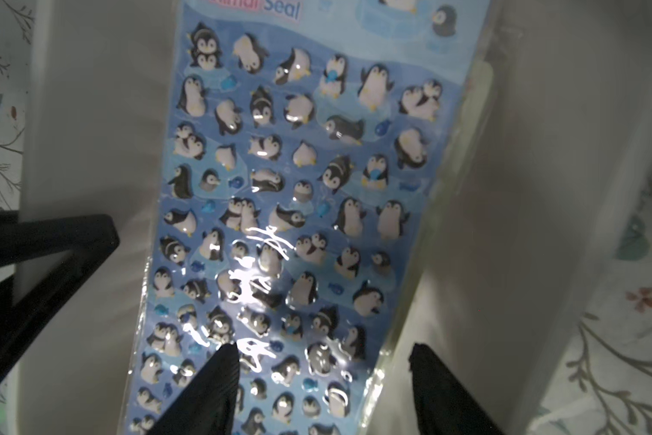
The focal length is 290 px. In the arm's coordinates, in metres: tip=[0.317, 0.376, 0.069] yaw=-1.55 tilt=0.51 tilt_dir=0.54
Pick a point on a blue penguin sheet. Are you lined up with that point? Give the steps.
Blue penguin sheet: pixel (327, 41)
Spot straight below the gripper: (333, 351)
Offset right in the image: about -0.001 m
Offset up in the image: about 0.096 m
Image right, in the arm's axes = (cos(yaw), sin(yaw)) = (cos(-1.55), sin(-1.55)) = (0.021, -1.000)
Image up, in the arm's axes = (-sin(yaw), cos(yaw)) = (1.000, 0.021)
Move = offset right * image right + offset up * image up = -0.001 * (0.021, -1.000) + 0.096 * (1.000, 0.021) = (0.096, 0.003) m
Target = tip + move = (0.317, 0.376) + (0.096, 0.003) = (0.413, 0.379) m
Distance to move = sqrt(0.096^2 + 0.003^2) = 0.096 m
Lined up (within 0.02 m)? 0.096 >= 0.02, so no
